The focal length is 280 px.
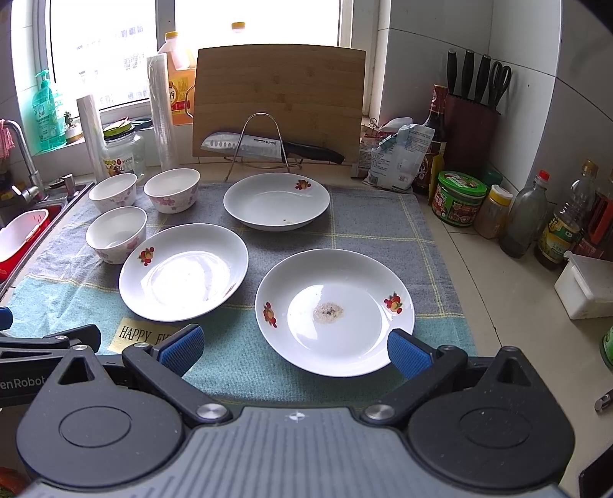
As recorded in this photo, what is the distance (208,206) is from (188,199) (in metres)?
0.043

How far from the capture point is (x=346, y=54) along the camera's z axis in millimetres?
447

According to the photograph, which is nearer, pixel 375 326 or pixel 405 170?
pixel 375 326

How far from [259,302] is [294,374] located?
0.281ft

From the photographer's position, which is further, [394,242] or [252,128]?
[252,128]

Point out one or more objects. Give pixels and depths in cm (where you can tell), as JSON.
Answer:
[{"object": "cutting board", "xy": [278, 104], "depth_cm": 49.9}, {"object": "wire stand", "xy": [279, 135]}, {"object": "white box", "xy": [586, 285]}]

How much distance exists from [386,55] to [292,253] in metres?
0.472

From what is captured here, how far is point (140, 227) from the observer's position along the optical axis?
399mm

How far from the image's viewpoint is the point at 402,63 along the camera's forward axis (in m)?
0.470

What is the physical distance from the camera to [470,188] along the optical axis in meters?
0.435

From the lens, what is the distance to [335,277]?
36.4 centimetres

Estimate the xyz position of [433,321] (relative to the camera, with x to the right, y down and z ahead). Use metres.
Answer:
(0.170, 0.072, 0.324)

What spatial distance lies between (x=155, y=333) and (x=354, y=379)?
230mm

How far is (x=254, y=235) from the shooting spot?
436mm

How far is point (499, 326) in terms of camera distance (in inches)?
12.40

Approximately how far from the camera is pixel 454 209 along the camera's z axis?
0.461 metres

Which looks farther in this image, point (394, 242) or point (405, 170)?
point (405, 170)

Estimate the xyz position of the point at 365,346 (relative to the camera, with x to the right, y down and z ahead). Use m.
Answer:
(0.074, 0.089, 0.294)
